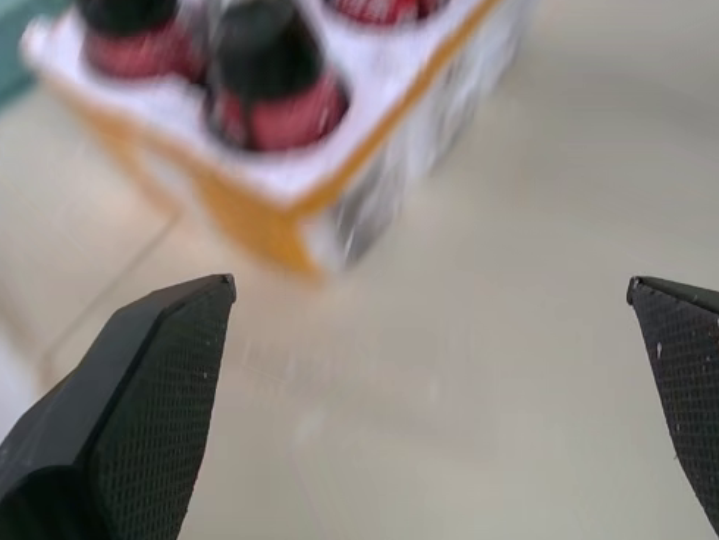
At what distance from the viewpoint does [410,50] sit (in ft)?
0.837

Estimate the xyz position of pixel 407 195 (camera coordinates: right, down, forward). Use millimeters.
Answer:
(27, -42, 329)

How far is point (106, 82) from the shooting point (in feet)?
0.865

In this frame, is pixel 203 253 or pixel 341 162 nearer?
pixel 341 162

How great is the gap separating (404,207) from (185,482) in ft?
0.846

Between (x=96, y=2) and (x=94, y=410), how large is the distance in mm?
239

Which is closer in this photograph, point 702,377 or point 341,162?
point 702,377

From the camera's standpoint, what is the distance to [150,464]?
0.069 meters

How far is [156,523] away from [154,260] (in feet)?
0.897

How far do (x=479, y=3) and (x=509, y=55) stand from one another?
0.097 m

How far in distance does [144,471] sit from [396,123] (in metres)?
0.210

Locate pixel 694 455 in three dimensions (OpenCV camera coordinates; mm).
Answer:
(49, 27, 83)

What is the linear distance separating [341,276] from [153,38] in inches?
5.66

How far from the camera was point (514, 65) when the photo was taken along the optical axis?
14.26 inches

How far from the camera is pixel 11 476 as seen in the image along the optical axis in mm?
57

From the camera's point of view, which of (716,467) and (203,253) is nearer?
(716,467)

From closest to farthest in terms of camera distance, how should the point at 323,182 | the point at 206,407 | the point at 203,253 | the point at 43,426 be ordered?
1. the point at 43,426
2. the point at 206,407
3. the point at 323,182
4. the point at 203,253

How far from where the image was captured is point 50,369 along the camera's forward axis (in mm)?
295

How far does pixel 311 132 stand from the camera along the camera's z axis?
238mm

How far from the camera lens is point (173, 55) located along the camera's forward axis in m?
0.259

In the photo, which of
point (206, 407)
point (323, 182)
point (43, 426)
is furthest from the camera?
point (323, 182)

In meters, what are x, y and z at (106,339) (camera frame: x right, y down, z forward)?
(-0.031, 0.009, 0.073)

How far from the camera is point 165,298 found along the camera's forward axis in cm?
8.4
